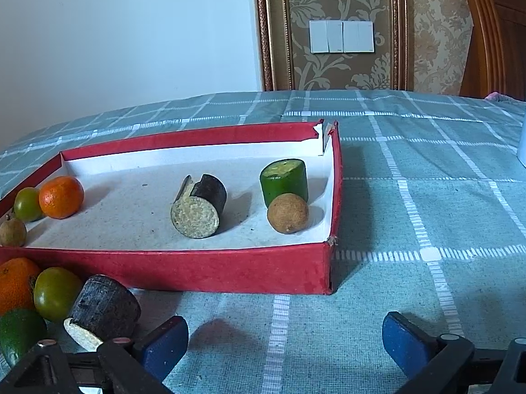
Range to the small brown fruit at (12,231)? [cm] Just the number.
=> 22.2
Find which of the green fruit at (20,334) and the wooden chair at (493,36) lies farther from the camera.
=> wooden chair
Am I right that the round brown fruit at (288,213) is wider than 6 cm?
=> No
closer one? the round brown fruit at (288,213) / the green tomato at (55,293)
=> green tomato
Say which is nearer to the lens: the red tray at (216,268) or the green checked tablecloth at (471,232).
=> red tray
